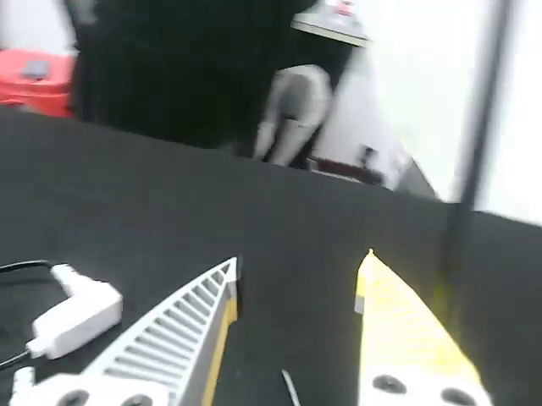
Q: Tell me which of the surface at 334,333 and the surface at 183,178 is more distant from the lens.
A: The surface at 183,178 is further away.
Q: Need to know if the surface at 119,320 is further from the camera than the surface at 391,109. Write 1 for yes and 0 for no.
A: 0
Q: Depth of the surface at 57,92 from the viewer?
A: That's 120.8 centimeters.
Q: Depth check: is the surface at 41,343 in front of the surface at 407,149 from the camera's point of view? Write 1 for yes and 0 for no.
A: 1
Q: What's the straight distance from the surface at 183,178 over to the surface at 391,109?
A: Somewhere around 128.4 centimeters.
Q: How far would I have to move to get from the surface at 41,343 to the surface at 334,333 in a straight line?
A: Best guess: 22.3 centimeters.
Q: how far the surface at 119,320 from the surface at 407,149
A: I get 150.0 centimeters.
